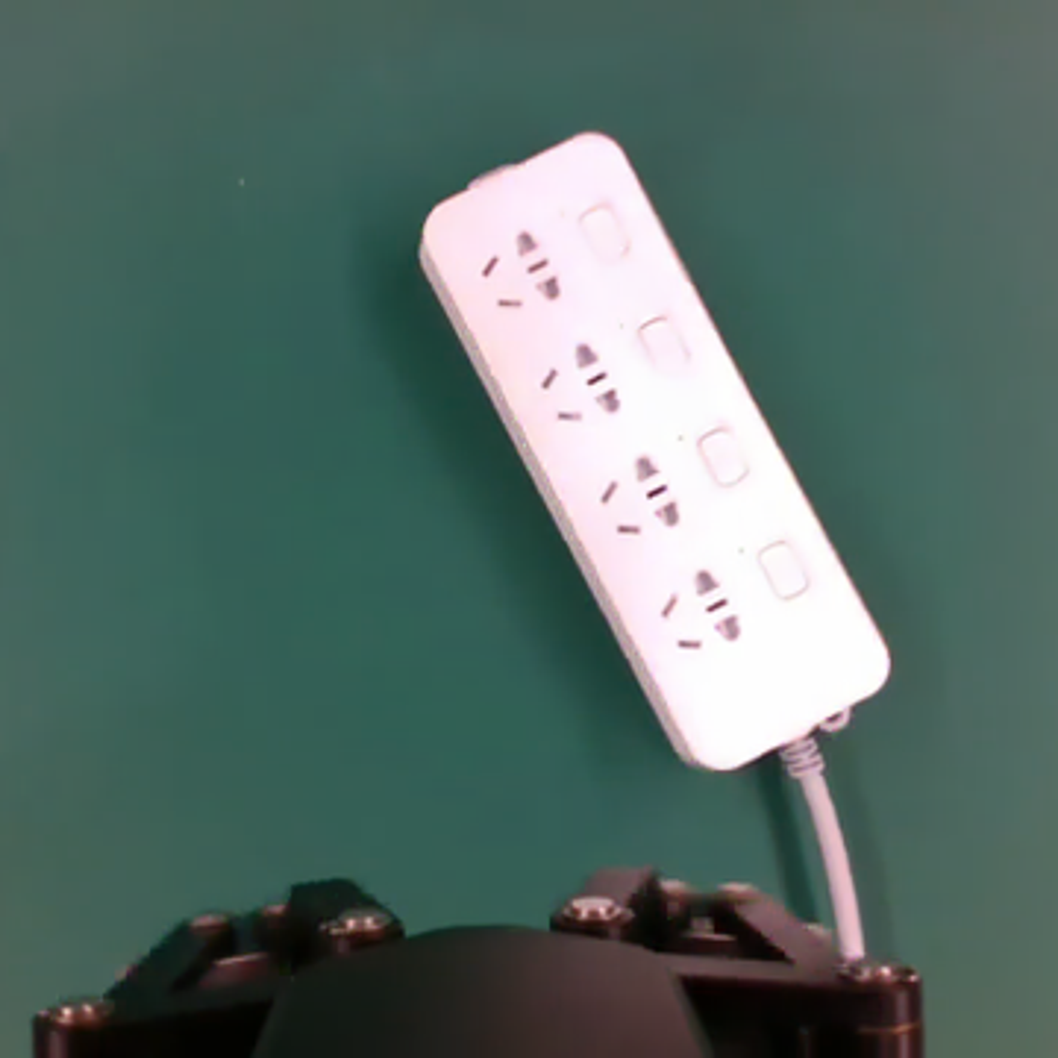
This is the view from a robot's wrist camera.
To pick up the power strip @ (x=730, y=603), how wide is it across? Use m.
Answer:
0.076 m
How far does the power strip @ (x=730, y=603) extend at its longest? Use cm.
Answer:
21.0 cm
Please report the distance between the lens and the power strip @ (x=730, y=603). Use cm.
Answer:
43.1 cm
